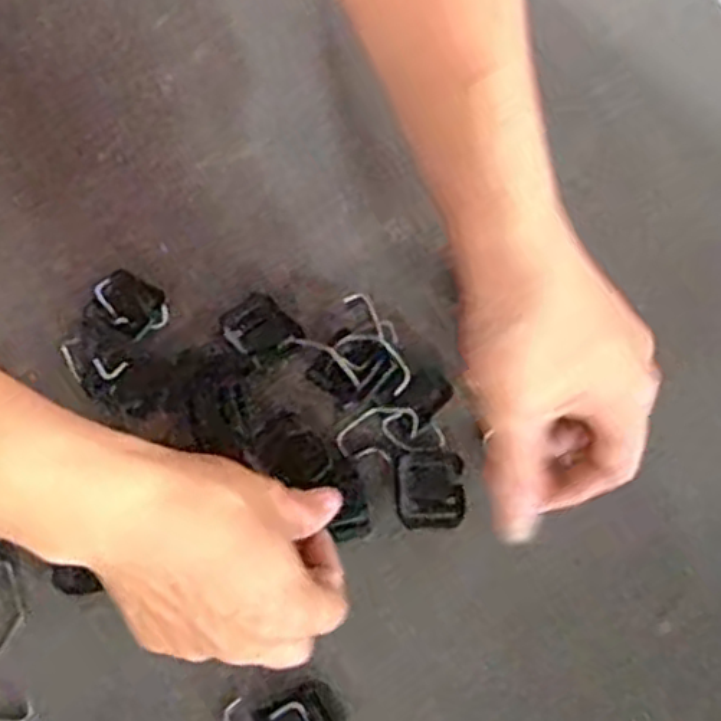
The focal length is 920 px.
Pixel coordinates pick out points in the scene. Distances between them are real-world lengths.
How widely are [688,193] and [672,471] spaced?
13.5cm

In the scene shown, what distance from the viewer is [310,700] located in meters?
0.383

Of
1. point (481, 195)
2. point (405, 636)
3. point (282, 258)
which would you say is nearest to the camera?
point (481, 195)

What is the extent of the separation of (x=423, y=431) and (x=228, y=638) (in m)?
0.133

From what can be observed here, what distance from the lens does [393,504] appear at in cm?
40.5

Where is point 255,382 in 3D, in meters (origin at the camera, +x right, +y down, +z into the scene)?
(-0.047, 0.010, 0.414)

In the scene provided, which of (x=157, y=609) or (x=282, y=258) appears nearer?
(x=157, y=609)

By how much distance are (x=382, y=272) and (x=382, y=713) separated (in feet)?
0.640

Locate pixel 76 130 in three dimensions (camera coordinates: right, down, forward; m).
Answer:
(-0.141, -0.114, 0.456)

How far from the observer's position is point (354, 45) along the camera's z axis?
468 millimetres

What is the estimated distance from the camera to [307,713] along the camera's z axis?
0.381 m

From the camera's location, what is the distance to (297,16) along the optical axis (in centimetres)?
47.0

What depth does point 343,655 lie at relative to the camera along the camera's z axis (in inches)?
15.30

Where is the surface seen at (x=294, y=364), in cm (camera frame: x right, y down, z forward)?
(-3.0, 0.2, 41.5)

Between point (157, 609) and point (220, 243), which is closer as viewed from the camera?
point (157, 609)

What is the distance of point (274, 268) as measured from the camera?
0.435 meters

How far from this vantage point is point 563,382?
317 millimetres

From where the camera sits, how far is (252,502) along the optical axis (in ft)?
1.067

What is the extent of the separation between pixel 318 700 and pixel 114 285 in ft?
0.682

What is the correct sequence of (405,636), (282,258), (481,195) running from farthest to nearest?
(282,258) > (405,636) > (481,195)

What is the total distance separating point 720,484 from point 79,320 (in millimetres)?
302

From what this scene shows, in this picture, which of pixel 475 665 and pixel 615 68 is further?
pixel 615 68

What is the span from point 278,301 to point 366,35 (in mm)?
149
